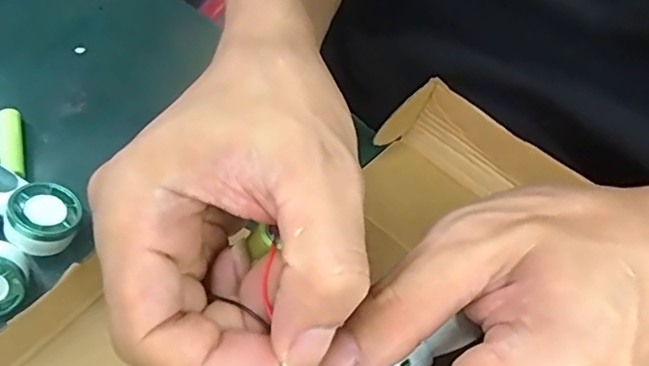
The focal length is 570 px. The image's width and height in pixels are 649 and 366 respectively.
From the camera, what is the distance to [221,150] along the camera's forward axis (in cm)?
16.5

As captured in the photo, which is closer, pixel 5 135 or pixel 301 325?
pixel 301 325

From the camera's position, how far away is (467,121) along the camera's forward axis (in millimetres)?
360

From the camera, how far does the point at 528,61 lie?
30.7 centimetres

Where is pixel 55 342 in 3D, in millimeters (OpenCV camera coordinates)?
(-140, 83, 284)

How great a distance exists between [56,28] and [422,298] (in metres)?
0.359

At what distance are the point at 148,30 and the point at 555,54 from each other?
0.897ft

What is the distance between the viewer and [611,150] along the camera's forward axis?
12.46 inches

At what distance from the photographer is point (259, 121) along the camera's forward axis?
0.170m

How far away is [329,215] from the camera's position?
156mm

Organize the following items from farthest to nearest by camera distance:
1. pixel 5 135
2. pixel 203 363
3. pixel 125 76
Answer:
1. pixel 125 76
2. pixel 5 135
3. pixel 203 363

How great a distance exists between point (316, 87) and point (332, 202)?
0.138ft

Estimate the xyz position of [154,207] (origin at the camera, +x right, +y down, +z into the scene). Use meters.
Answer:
(-0.047, 0.007, 0.152)

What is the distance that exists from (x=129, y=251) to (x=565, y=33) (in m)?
0.224

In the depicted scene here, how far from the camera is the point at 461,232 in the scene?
0.578 feet

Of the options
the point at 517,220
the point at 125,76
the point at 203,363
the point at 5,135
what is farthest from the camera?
the point at 125,76

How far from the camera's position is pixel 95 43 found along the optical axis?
1.309 feet

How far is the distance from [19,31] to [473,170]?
33.9 centimetres

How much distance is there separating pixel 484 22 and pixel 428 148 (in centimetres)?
9.9

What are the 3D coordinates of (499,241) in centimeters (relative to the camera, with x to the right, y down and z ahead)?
(5.1, 1.7, 17.3)

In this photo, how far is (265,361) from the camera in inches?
6.23

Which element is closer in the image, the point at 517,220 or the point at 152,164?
the point at 152,164

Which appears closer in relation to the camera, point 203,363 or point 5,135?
point 203,363
